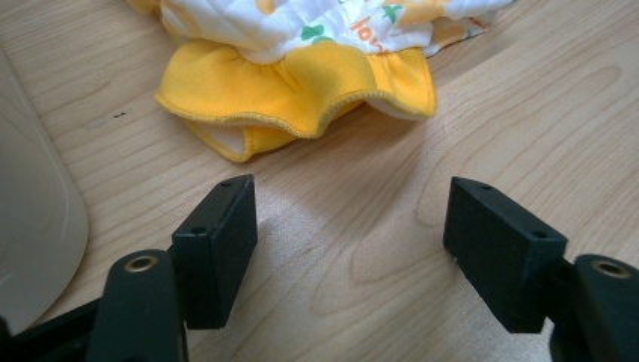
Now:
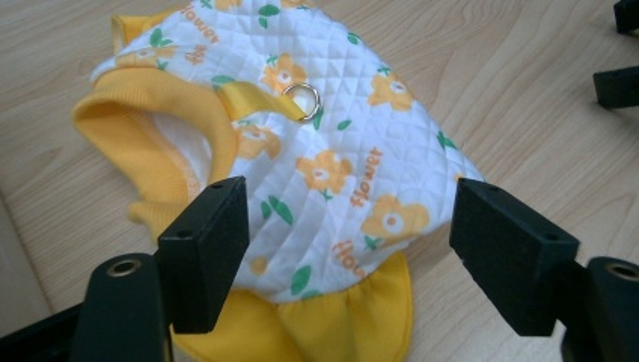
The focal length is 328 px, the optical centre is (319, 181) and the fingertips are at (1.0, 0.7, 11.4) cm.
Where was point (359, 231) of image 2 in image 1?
[377, 6]
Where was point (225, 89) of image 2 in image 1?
out of view
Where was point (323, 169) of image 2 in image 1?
out of view
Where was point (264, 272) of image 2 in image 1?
[272, 13]
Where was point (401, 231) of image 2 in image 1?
[423, 3]
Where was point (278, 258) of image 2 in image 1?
[287, 7]
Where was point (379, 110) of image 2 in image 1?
out of view
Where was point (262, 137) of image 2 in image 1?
out of view
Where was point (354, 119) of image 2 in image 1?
out of view
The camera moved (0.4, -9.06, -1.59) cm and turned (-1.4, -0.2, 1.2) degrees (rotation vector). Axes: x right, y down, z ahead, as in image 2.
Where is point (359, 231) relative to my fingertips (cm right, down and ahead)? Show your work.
Same point in image 1: (377, 6)
Lens distortion: small
Corrected for the turn = (377, 6) rotated by (1.4, 0.2, -1.2) degrees = (375, -6)
Disparity in y = -6 - 231 = -237 px
Pixels from centre = -6 - 181 = -187 px
Depth = (focal length · move down - pixels from centre · move ahead) / disparity = (328 · (-9.06) - (-187) · (-1.59)) / (-237) = (-2971.68 - 297.33) / (-237) = -3269.01 / (-237) = 13.8 cm
Right of the camera = (x - centre x) · depth / focal length = (359 - 319) · 13.8 / 328 = 1.7 cm
Down from the camera = (y - centre y) · depth / focal length = (231 - 181) · 13.8 / 328 = 2.1 cm
Offset = (right, down, depth) - fingertips = (1.7, 2.1, 13.8) - (1.0, 0.7, 11.4) = (0.7, 1.4, 2.4) cm
Would closing now pinch that exact spot? no
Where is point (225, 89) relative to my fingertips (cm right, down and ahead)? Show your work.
Same point in image 1: out of view, so can't triangulate
Depth by eye ≈ 15.5 cm
Right of the camera = (x - centre x) · depth / focal length = (225 - 319) · 15.5 / 328 = -4.4 cm
Down from the camera = (y - centre y) · depth / focal length = (89 - 181) · 15.5 / 328 = -4.3 cm
Offset = (right, down, depth) - fingertips = (-4.4, -4.3, 15.5) - (1.0, 0.7, 11.4) = (-5.4, -5.0, 4.1) cm
Would closing now pinch that exact spot? no
